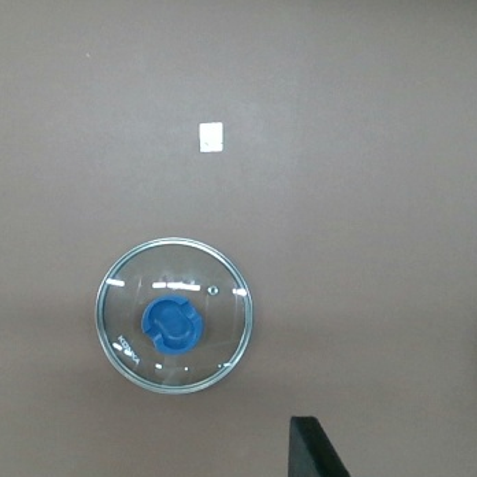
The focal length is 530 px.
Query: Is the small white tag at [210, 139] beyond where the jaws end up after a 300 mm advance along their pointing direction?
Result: Yep
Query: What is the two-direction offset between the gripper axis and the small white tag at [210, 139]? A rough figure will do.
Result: Right 5 cm, then up 12 cm
